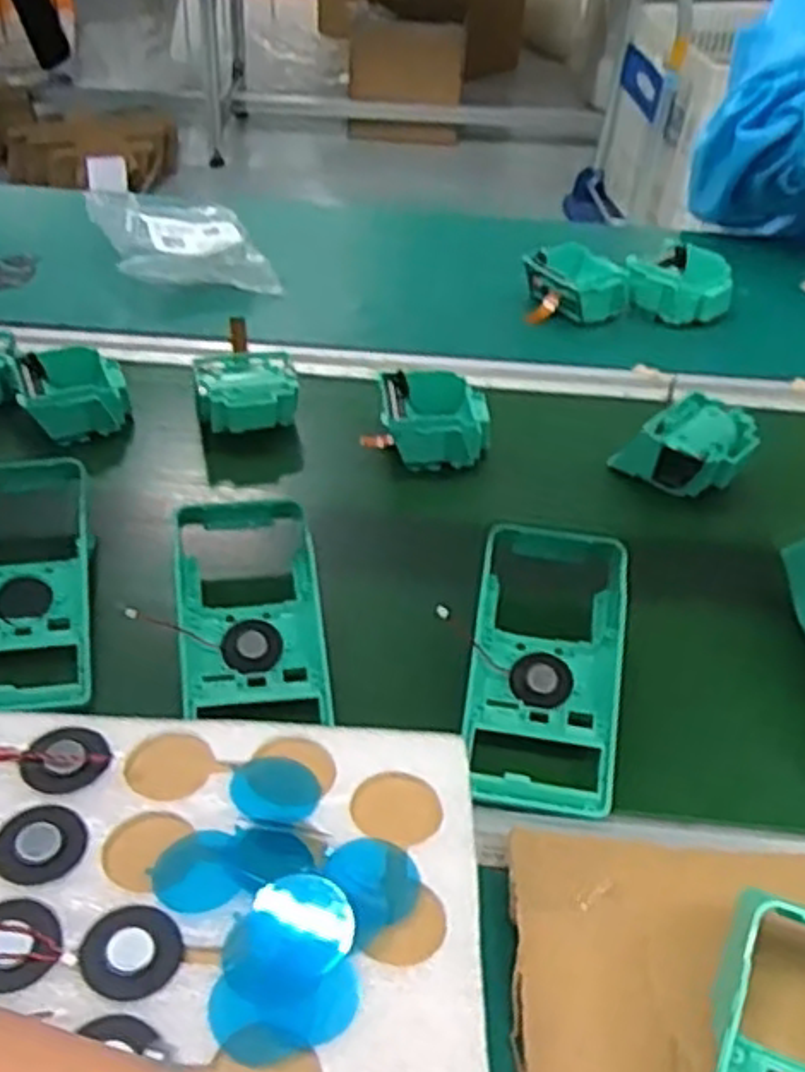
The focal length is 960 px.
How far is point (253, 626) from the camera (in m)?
0.532
